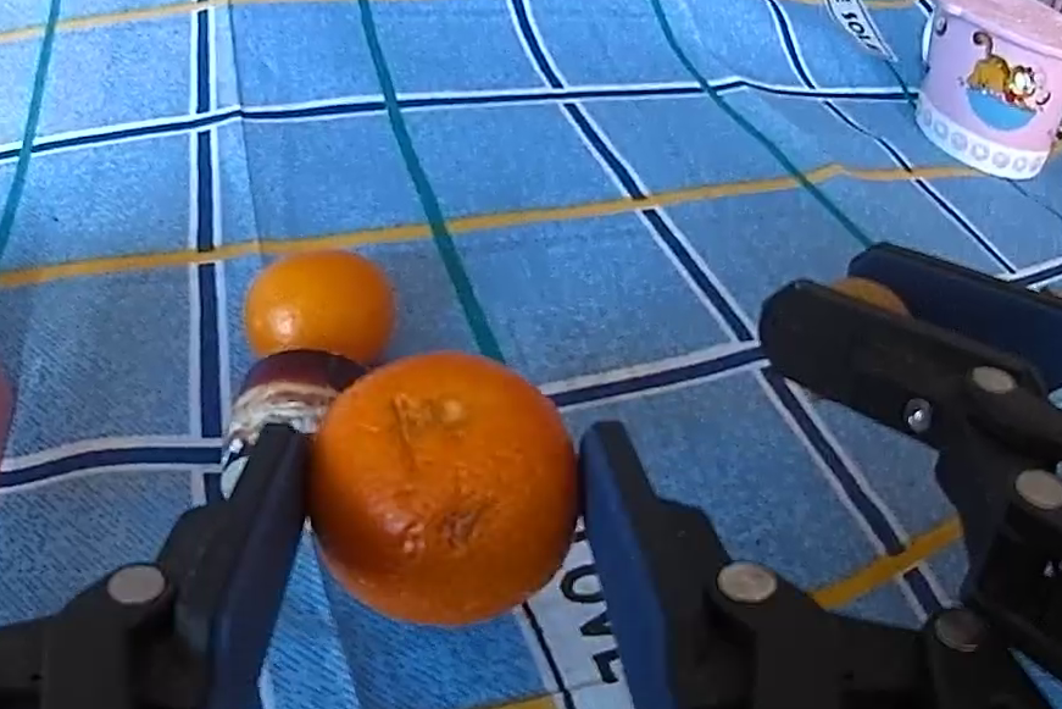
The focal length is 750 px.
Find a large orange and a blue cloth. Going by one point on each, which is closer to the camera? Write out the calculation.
Large orange: at (446, 472), depth ≈ 10.6 cm
Blue cloth: at (588, 137), depth ≈ 30.3 cm
Comparison: 10.6 < 30.3
Closer to the camera: large orange
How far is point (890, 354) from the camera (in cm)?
10.3
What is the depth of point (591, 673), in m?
0.135
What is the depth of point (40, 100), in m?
0.290
